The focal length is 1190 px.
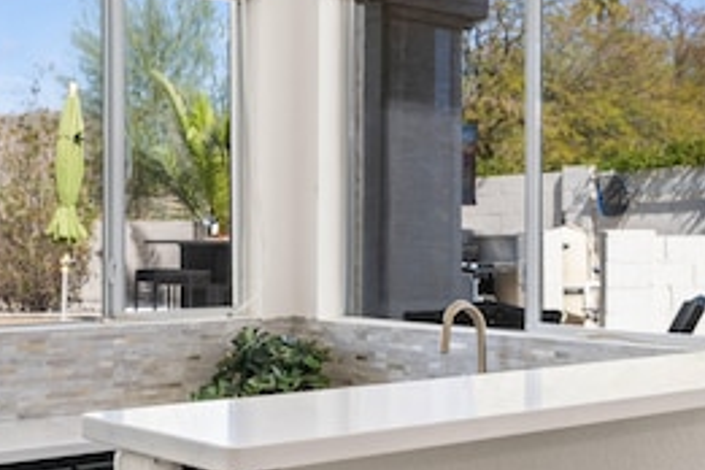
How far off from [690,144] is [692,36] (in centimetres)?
27

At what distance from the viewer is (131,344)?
11.7ft

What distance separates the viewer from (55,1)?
138 inches

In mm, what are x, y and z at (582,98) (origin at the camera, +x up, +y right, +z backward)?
(375, 627, -3345)

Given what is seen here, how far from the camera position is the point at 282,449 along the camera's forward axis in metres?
1.42

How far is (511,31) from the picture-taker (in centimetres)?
354

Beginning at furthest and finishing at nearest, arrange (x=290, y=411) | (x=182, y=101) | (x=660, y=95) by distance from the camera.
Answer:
(x=182, y=101), (x=660, y=95), (x=290, y=411)

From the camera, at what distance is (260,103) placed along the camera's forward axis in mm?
3938

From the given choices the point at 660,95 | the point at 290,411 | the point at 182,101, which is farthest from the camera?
the point at 182,101

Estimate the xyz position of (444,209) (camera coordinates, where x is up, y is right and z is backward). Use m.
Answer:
(0.08, 0.28, -3.75)

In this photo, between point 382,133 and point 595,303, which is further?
point 382,133

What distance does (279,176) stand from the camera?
397 cm

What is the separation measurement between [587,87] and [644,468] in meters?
1.43

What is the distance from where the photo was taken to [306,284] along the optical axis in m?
3.99

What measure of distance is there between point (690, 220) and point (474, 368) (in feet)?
2.55

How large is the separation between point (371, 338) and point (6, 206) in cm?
120

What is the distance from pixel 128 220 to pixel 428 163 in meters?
0.96

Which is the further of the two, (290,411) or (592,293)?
(592,293)

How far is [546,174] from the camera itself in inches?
135

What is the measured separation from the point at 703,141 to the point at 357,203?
1.30 meters

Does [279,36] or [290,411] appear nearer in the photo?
[290,411]

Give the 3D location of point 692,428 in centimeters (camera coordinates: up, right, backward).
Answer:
(-36, 63, -226)

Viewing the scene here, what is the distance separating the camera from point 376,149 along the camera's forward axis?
157 inches
